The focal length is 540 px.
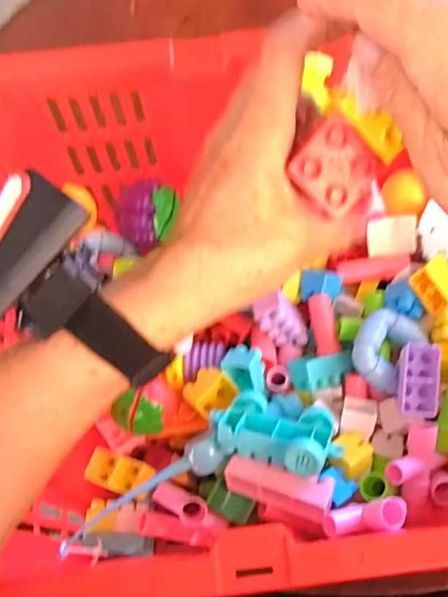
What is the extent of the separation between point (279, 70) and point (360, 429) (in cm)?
21.7

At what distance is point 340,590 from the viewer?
34.9 centimetres

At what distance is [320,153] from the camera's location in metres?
0.246

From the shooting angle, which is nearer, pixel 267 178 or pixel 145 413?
pixel 267 178

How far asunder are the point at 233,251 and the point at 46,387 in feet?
0.328

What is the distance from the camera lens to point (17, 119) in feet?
1.397

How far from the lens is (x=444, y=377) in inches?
14.32

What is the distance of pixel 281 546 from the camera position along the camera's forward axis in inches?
9.31

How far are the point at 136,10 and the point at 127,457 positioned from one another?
0.526 meters

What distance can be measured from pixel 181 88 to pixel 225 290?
208mm

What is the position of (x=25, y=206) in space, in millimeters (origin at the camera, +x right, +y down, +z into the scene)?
(-75, -31, 233)

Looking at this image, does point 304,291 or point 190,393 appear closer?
point 190,393

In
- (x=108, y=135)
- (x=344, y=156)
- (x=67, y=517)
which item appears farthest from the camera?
(x=108, y=135)

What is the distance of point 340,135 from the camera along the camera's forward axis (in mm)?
245

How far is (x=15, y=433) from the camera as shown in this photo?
228mm

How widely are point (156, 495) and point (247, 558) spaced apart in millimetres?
141

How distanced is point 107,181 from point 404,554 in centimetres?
35.9

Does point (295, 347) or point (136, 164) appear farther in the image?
point (136, 164)

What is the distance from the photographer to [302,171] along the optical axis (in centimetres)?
24.8

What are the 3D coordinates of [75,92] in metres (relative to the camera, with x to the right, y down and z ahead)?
(-0.097, -0.130, 0.423)

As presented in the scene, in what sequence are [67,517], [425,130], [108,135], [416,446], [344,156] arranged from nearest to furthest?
[425,130] < [344,156] < [416,446] < [67,517] < [108,135]

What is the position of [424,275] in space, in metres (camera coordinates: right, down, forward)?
(0.140, -0.013, 0.373)

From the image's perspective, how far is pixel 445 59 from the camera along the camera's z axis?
192 mm
